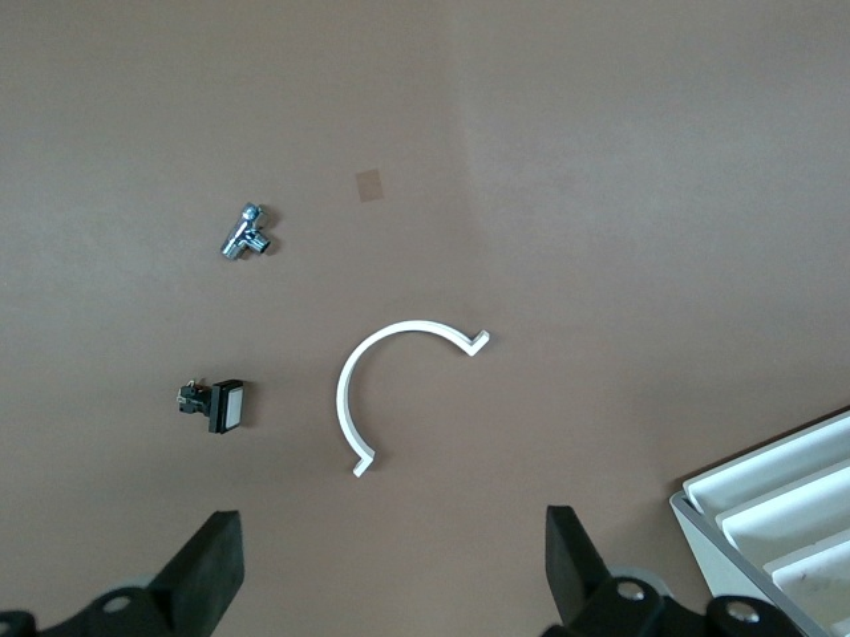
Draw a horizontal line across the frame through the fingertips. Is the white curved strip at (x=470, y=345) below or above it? Above.
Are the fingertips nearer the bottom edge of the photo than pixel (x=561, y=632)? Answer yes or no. No.
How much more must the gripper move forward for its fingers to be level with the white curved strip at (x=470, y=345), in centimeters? ~35.2 cm.
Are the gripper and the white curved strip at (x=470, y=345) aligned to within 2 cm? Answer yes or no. No.
